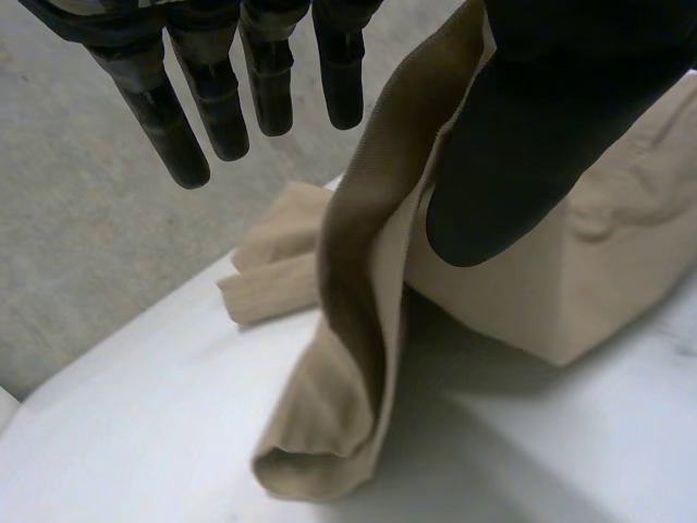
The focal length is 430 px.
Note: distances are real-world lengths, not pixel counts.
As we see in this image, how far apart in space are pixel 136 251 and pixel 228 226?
0.155m

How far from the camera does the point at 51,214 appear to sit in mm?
647

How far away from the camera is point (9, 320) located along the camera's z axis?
2.143 feet

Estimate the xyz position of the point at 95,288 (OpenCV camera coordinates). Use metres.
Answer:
(-0.416, 0.038, 0.694)

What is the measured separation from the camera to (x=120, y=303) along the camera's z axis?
714mm

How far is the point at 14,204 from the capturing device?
625 mm

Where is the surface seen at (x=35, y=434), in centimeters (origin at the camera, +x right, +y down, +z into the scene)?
(-39.0, 21.0, 52.6)

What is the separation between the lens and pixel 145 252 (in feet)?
2.341

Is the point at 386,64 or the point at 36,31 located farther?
the point at 386,64

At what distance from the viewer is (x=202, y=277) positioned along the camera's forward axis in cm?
73.2

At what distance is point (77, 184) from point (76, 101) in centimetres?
12.2

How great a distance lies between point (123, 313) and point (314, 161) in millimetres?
425

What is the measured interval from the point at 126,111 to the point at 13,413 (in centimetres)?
48.1

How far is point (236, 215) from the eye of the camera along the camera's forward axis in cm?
76.1

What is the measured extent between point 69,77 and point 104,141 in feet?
0.312

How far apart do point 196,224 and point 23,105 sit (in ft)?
0.947

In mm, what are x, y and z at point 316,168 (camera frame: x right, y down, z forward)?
(-62, -181, 799)

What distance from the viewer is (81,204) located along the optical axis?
66.0 centimetres

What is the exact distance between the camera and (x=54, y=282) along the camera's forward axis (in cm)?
66.9
